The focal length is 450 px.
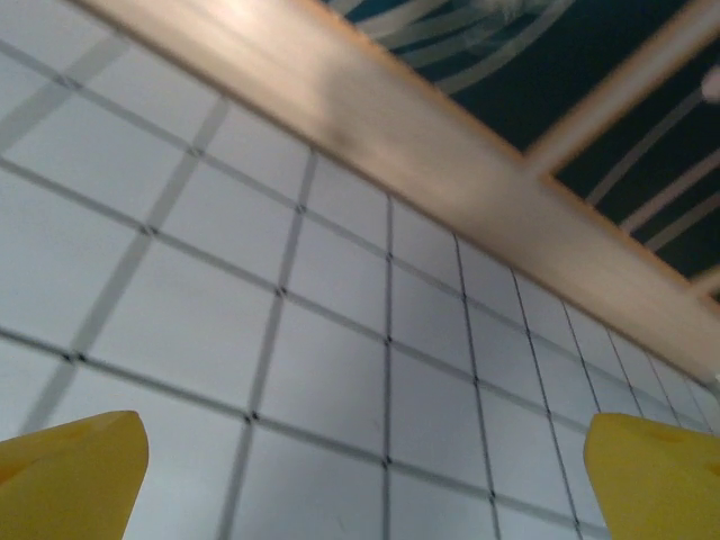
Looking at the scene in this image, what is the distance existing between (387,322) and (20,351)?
0.253 m

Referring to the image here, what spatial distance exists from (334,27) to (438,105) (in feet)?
0.426

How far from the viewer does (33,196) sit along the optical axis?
263mm

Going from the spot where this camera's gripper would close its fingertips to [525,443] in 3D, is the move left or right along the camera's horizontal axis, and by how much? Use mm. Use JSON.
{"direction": "right", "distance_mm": 148}

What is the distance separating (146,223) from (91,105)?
11.3 centimetres

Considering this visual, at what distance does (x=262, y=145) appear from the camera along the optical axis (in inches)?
16.70

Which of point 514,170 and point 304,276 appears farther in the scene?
point 514,170

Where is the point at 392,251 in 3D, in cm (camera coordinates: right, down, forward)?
(3.4, -2.1, 44.8)

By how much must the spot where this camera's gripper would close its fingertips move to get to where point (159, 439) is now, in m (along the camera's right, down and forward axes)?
(-0.104, 0.051, 0.133)

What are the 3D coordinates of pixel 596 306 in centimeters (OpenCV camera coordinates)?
(35.8, 5.1, 66.3)

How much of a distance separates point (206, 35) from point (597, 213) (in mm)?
493

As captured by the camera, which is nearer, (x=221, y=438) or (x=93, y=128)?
(x=221, y=438)

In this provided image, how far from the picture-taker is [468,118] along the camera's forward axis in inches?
18.78

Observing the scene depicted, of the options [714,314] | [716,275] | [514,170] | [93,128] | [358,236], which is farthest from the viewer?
[714,314]

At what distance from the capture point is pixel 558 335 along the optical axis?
552 mm

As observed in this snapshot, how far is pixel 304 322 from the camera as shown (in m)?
0.328

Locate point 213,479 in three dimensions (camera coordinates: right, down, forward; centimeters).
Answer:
(-7.6, 10.8, 23.1)

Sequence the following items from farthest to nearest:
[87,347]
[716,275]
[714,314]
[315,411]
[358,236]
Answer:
[714,314]
[716,275]
[358,236]
[315,411]
[87,347]

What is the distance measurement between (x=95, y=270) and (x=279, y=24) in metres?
0.294

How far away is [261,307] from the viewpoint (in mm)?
314

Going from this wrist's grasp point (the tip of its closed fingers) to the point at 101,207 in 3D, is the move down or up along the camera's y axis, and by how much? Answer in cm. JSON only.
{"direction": "up", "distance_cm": 7.6}

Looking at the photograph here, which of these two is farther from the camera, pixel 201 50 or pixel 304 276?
pixel 201 50

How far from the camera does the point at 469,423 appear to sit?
367 millimetres

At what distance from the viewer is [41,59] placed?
1.076 ft

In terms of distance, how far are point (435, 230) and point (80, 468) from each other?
0.478m

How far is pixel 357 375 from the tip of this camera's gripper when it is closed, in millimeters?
238

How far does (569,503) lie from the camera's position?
381mm
